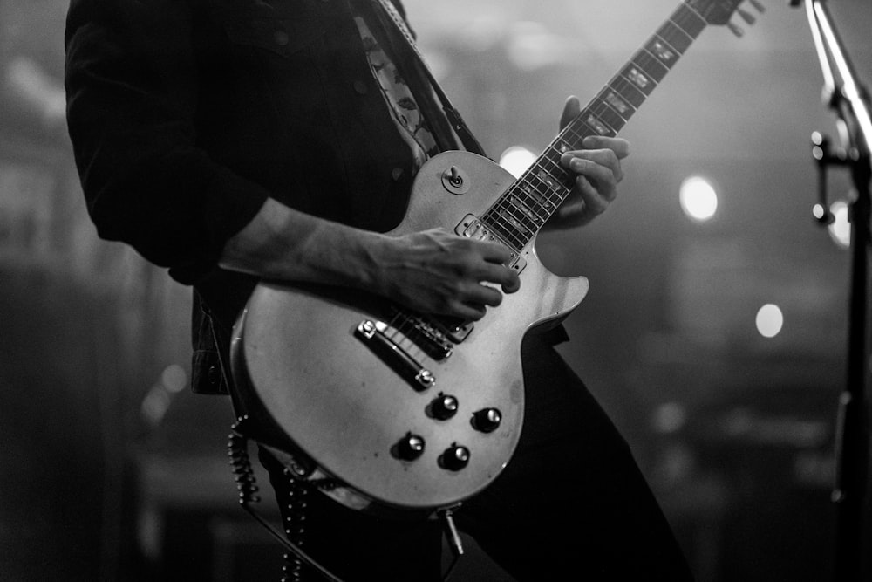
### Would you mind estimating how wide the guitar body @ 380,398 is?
Maybe 0.322m.

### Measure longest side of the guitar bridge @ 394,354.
That's around 0.098m.

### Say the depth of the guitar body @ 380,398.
1.178m, roughly.

